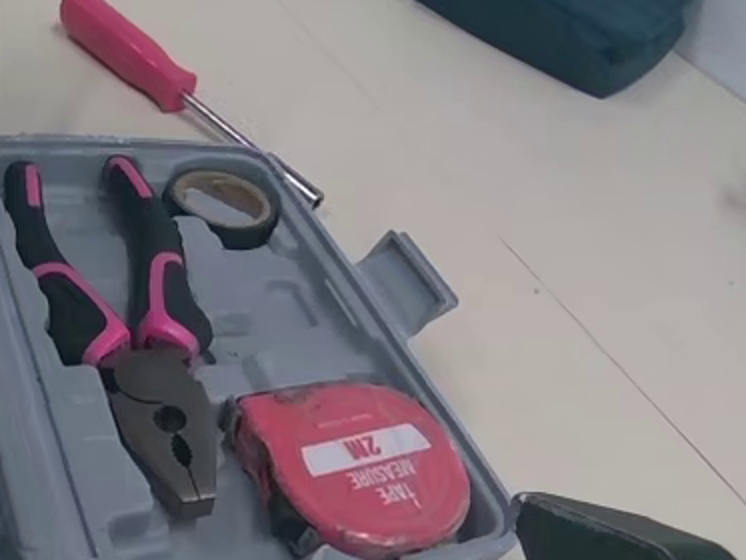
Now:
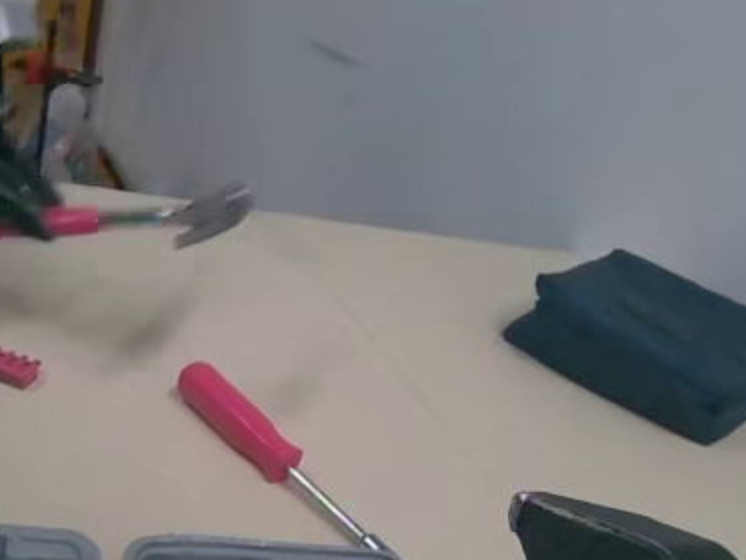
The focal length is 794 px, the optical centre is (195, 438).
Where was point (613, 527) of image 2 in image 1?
on the gripper
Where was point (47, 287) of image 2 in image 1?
out of view
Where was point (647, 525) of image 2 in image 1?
on the gripper
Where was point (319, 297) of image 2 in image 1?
out of view
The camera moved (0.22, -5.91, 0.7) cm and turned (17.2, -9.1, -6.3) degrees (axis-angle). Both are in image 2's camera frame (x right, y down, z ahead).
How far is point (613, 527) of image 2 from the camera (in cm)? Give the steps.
Match in image 1: it moves with the camera, so can't triangulate
Depth ≈ 7.8 cm
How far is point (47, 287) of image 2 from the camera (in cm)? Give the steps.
Match in image 1: out of view, so can't triangulate
Depth ≈ 49.5 cm
